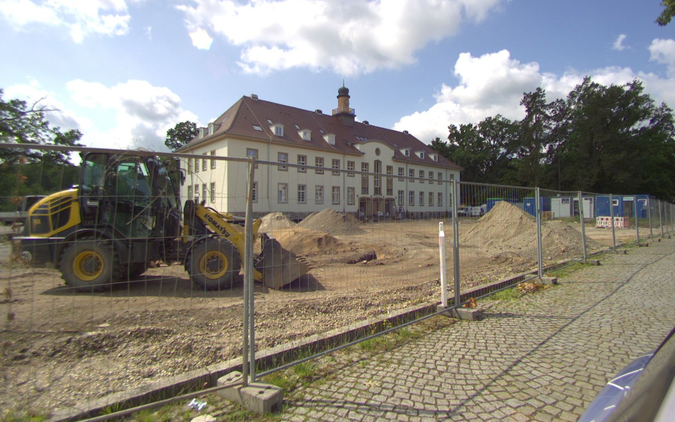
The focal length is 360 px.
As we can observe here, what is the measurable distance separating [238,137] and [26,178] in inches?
1577

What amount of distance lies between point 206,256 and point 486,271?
6971mm

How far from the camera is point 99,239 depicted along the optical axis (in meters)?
6.34

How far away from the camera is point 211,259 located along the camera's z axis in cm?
675

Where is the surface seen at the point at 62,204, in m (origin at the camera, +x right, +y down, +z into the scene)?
(-5.01, -0.12, 6.42)

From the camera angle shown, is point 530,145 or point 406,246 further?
point 530,145

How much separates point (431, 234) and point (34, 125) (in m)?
57.6

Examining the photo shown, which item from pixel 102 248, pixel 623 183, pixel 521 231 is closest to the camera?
pixel 102 248

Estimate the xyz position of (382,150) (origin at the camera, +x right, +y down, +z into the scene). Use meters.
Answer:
(7.11, -9.30, 56.74)

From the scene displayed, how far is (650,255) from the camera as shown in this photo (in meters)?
11.3

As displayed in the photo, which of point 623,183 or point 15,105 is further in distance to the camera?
point 623,183

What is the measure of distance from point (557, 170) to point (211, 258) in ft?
235

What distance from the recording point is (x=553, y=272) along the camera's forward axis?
8.02 metres

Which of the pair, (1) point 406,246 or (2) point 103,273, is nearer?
(2) point 103,273

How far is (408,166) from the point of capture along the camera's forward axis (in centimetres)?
6119

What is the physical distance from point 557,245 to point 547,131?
6247 cm

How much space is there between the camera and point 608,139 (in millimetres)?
55791

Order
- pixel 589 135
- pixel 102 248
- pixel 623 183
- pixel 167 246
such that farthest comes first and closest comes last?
pixel 623 183, pixel 589 135, pixel 167 246, pixel 102 248

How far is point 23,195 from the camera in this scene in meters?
2.20

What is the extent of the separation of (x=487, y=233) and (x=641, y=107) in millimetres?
67040

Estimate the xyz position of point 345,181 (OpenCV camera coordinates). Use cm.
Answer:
(111, -410, 5142)

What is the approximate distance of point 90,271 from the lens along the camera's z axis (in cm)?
643

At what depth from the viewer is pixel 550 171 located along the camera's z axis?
6419cm
